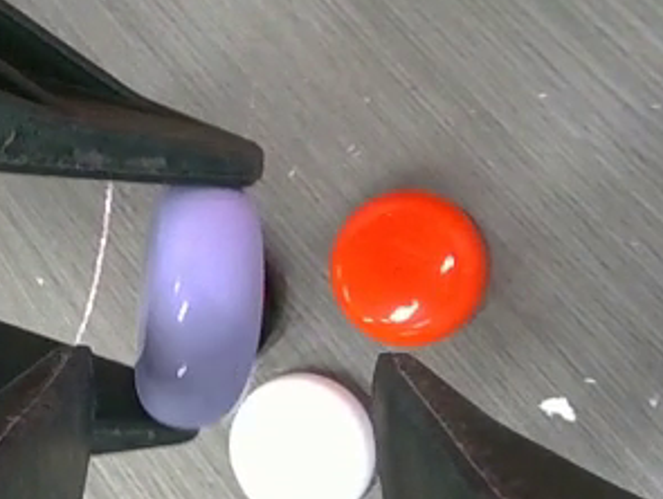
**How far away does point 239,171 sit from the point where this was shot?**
Around 159 mm

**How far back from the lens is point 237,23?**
Around 315 mm

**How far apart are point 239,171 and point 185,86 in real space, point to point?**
Around 172 mm

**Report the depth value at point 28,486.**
Around 100 mm

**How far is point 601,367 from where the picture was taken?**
Around 277 mm

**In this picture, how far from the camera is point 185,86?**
Around 321 mm

